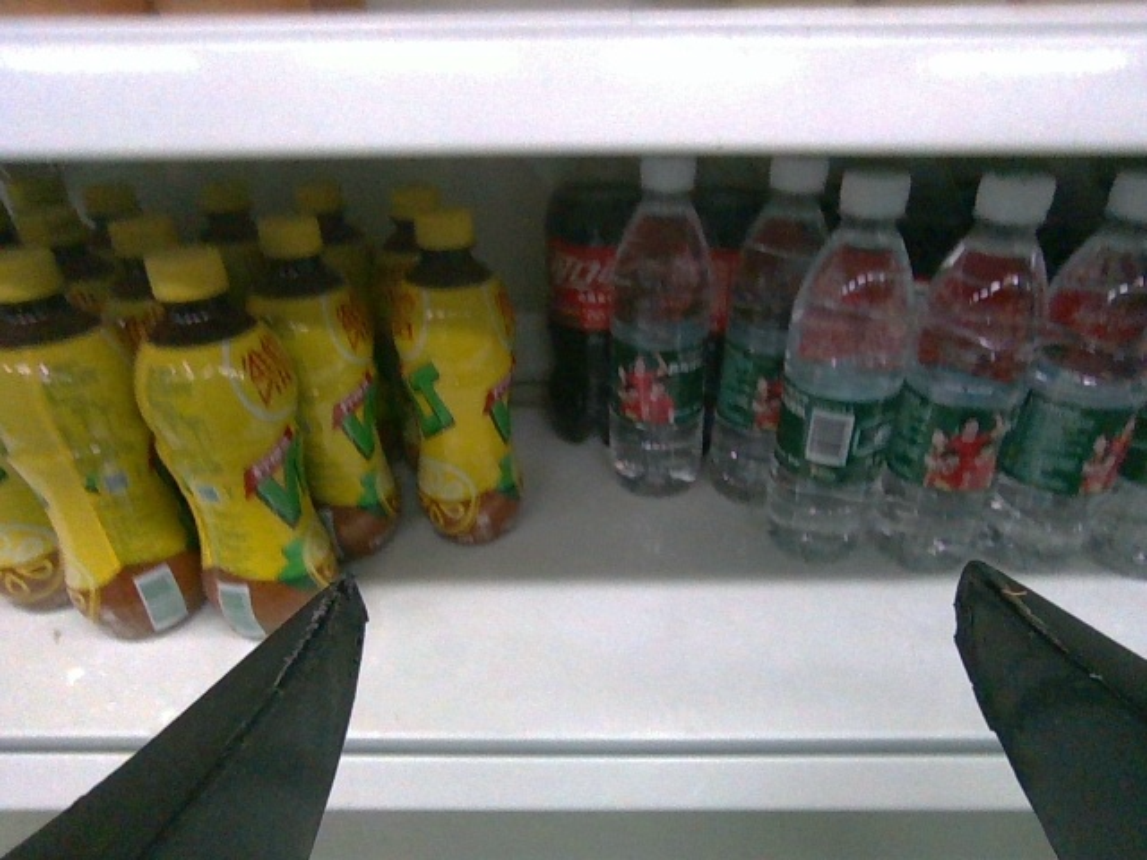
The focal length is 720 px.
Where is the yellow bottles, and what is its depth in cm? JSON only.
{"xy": [232, 414], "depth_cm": 31.3}
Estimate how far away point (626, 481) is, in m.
0.509
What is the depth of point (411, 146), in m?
0.195
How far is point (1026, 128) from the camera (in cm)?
19.0
